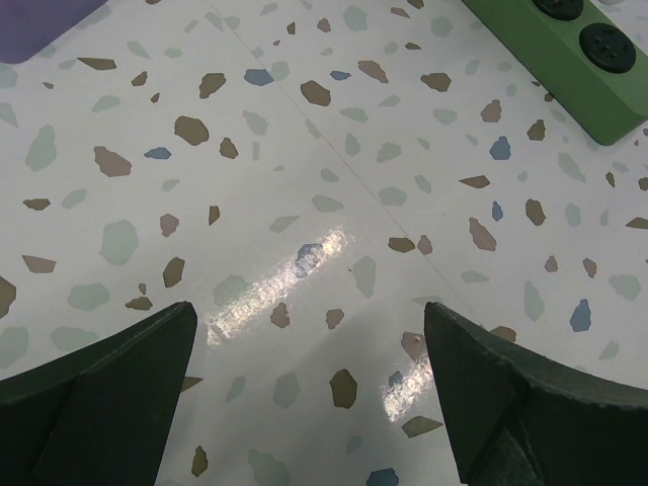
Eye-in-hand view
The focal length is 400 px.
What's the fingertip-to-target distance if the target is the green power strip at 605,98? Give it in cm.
21.9cm
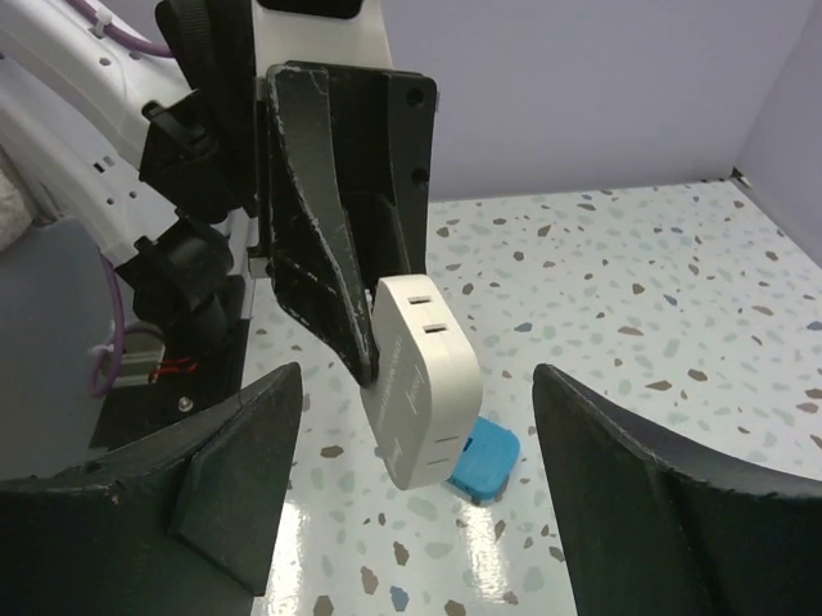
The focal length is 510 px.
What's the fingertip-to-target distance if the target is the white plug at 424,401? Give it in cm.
0.9cm
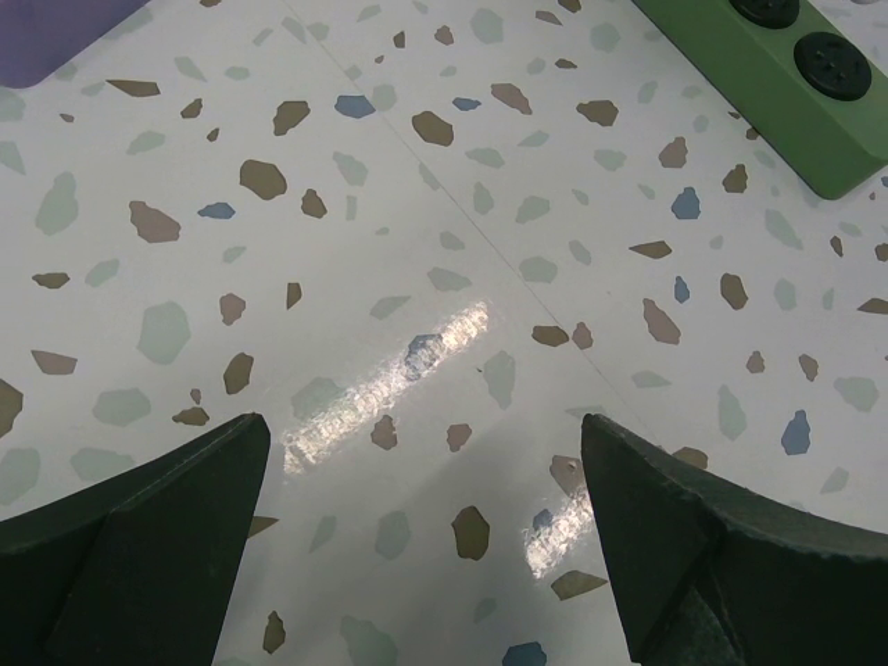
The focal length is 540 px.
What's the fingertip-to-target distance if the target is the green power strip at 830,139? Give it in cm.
21.9cm
